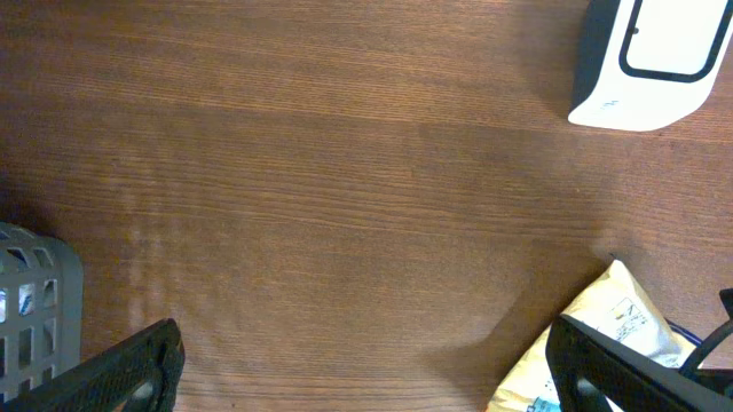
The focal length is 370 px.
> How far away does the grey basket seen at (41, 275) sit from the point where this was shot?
29 centimeters
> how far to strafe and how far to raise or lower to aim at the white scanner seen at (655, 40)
right by 22 centimeters, up by 6 centimeters
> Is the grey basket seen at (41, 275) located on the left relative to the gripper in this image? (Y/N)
Y
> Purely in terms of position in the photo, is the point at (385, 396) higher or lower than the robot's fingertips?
lower
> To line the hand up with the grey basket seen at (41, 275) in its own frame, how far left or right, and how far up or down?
left by 26 centimeters, down by 10 centimeters
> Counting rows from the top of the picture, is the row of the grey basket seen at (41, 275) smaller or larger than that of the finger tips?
smaller
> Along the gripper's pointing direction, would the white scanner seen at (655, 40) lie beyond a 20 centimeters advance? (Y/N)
Y
